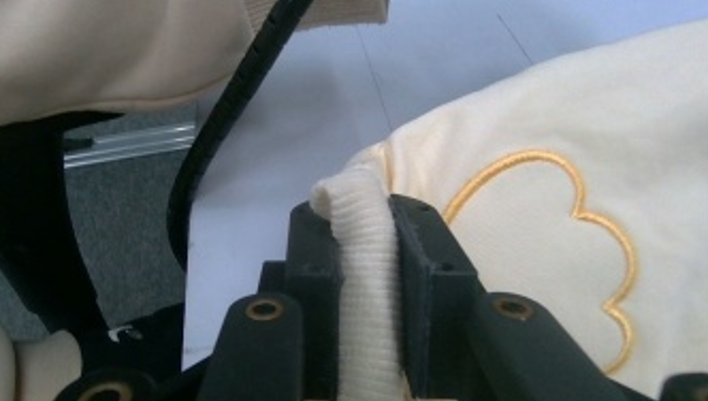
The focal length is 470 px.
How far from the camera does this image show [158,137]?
3.674ft

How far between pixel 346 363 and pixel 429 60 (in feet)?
0.78

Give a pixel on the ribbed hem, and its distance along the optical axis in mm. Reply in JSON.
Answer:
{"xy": [363, 274], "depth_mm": 85}

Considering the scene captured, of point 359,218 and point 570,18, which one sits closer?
point 359,218

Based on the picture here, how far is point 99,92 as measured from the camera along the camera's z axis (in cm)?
21.9

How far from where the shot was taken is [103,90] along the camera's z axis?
0.718 feet

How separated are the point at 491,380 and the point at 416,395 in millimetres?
20

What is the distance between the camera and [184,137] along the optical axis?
3.673 feet

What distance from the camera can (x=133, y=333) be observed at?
0.961ft

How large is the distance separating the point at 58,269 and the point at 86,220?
2.465 ft

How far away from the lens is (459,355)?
77mm

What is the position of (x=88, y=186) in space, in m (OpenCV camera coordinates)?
(-0.631, -0.033, 1.051)

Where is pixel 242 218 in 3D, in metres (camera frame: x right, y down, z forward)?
(-0.053, 0.009, 0.216)

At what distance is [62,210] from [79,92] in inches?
5.46

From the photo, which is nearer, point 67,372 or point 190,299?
point 190,299

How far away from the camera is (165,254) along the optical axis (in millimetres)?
935

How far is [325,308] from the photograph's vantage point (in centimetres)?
7.7
